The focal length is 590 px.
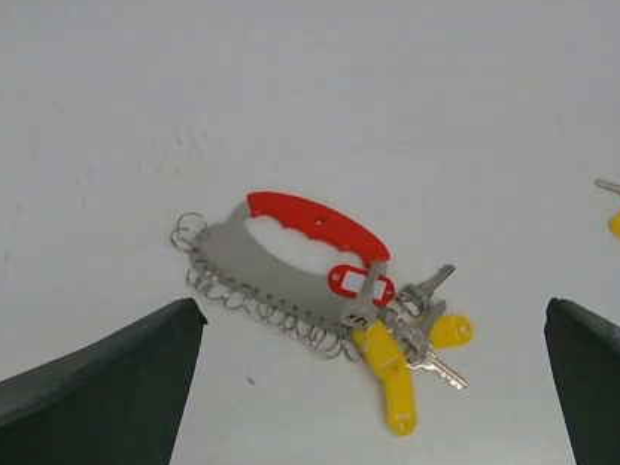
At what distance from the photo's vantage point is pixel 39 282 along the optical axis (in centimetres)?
42.3

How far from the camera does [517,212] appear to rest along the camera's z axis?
451 millimetres

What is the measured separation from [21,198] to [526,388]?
15.29 inches

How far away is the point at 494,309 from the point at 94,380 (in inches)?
14.10

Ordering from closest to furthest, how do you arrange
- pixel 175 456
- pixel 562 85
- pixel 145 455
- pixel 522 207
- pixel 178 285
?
pixel 145 455 < pixel 175 456 < pixel 178 285 < pixel 522 207 < pixel 562 85

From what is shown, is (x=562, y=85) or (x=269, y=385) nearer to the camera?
(x=269, y=385)

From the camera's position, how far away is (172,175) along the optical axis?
1.527 feet

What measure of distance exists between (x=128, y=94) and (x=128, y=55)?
0.043m

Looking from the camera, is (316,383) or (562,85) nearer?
(316,383)

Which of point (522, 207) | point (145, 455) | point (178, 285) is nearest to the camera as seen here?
point (145, 455)

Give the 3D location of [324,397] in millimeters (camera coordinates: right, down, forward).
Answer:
(10, 108, 384)

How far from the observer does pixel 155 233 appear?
1.447 feet

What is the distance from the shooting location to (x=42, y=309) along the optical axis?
1.357 ft

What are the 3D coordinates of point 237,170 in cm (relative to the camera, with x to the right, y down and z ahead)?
(-5.5, -4.8, 46.7)

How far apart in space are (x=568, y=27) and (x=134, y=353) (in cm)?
56.9

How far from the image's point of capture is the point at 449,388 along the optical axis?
15.19 inches

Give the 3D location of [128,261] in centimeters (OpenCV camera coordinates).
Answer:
(-12.7, 2.1, 43.0)

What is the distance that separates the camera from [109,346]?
112 millimetres

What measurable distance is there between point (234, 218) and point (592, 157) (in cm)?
30.3

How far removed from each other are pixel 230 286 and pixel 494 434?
0.673 feet

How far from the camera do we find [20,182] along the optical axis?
461 mm

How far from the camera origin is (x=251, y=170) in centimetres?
46.7

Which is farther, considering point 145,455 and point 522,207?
point 522,207
